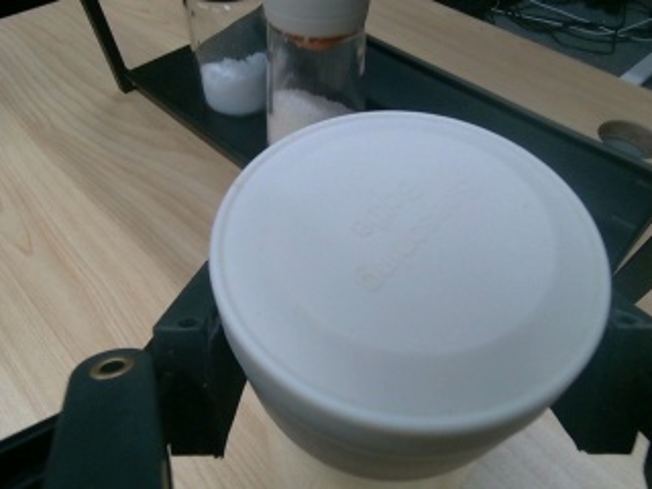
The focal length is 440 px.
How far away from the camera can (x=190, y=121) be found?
320mm

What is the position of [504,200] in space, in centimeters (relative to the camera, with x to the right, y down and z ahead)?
(3.1, -0.8, 7.5)

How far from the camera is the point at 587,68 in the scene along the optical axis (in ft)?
1.32

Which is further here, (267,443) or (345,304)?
(267,443)

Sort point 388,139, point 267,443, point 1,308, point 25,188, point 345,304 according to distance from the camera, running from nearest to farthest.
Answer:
1. point 345,304
2. point 388,139
3. point 267,443
4. point 1,308
5. point 25,188

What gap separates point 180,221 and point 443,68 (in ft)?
0.89

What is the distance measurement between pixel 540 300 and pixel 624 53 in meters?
2.32

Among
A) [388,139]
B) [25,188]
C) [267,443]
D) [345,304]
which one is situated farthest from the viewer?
[25,188]

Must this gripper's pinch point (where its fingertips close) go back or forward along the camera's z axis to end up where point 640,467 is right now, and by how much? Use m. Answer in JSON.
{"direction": "forward", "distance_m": 0.075}

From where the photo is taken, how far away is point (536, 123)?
0.32 m

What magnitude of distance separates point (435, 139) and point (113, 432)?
0.07 meters

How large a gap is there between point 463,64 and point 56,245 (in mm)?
357

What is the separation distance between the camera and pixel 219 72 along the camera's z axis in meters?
0.30

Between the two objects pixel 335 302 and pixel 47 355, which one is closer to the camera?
pixel 335 302

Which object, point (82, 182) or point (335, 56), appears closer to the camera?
point (335, 56)

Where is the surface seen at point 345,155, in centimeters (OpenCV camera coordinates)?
(0.4, -1.7, 8.3)

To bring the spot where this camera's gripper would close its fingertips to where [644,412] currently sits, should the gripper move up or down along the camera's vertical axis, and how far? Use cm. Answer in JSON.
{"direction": "down", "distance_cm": 2.1}

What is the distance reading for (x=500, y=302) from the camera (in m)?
0.06

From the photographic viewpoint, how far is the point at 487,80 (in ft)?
1.26

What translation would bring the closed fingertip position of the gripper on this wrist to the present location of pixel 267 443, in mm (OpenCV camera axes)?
(-38, 81, 84)

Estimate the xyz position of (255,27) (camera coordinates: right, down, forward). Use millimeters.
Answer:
(-44, -137, 281)

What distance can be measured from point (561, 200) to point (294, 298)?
1.91 inches

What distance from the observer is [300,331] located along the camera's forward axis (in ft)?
0.20

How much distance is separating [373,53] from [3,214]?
0.999 feet

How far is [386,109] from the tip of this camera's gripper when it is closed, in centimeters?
25.5

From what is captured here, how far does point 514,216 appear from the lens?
0.07 meters

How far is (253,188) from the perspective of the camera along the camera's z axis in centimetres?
7.8
